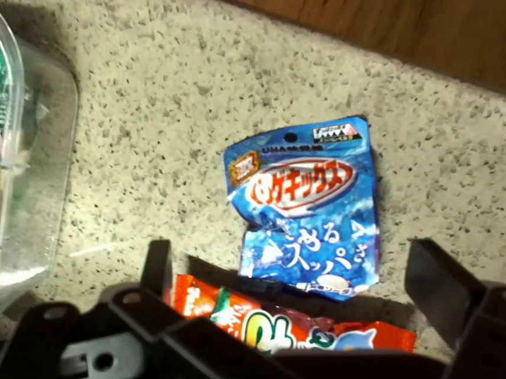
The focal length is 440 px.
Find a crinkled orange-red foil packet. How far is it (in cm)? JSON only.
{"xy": [267, 327], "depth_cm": 25.2}
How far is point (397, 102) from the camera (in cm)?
24.0
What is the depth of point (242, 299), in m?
0.261
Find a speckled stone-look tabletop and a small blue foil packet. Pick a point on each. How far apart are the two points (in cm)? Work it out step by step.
Speckled stone-look tabletop: at (148, 148), depth ≈ 27.6 cm
Small blue foil packet: at (314, 219), depth ≈ 23.3 cm
Gap in the image plane ≈ 10.5 cm
Depth gap = 27.6 − 23.3 = 4.3 cm
Distance = √(gap in the image plane² + depth gap²) = √(10.5² + 4.3²) = 11.3 cm
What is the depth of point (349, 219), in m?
0.232
